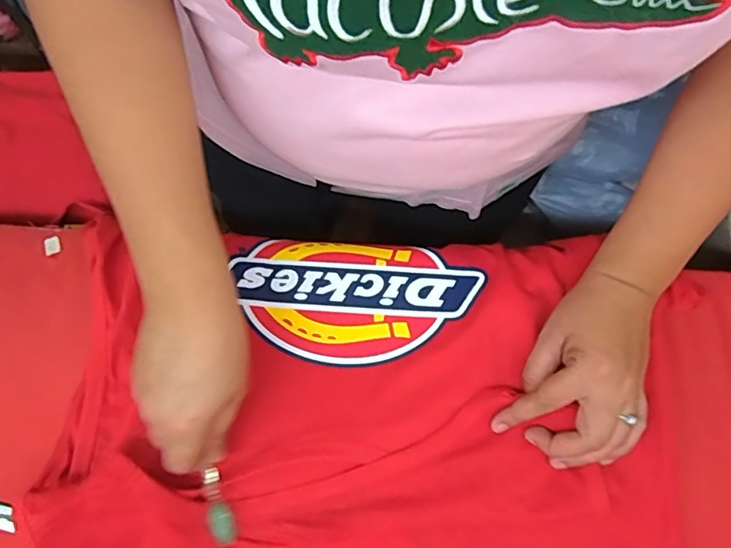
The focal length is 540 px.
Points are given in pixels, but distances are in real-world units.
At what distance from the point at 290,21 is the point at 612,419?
34.2cm

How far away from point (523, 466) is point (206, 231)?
11.87 inches

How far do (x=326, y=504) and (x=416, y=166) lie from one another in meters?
0.27

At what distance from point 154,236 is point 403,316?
0.708 ft

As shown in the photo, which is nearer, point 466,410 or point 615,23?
point 615,23

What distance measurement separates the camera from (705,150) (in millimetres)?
381

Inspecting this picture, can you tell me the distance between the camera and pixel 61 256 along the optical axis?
47.7 centimetres

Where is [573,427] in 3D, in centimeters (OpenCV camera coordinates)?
(15.9, 11.9, 41.2)

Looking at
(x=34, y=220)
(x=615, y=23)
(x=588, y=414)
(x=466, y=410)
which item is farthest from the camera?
(x=34, y=220)

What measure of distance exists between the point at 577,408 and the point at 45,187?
593 millimetres

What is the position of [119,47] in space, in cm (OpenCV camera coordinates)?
(-14.4, -13.2, 31.6)

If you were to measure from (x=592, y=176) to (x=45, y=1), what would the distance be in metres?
0.81

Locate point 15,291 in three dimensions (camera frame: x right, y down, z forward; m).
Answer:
(-0.312, 0.016, 0.466)

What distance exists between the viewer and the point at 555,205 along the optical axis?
940 millimetres

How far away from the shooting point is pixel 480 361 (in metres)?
0.45

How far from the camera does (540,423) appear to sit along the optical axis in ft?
1.41

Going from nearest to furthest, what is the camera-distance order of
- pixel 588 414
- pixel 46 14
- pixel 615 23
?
pixel 615 23 < pixel 46 14 < pixel 588 414

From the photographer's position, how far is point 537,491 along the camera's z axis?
414mm

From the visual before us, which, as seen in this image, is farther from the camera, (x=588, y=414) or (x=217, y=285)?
(x=588, y=414)

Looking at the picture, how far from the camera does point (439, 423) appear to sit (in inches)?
17.01

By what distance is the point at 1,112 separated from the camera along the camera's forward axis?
615mm

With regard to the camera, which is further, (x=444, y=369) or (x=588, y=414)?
(x=444, y=369)

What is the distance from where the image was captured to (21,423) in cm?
42.0
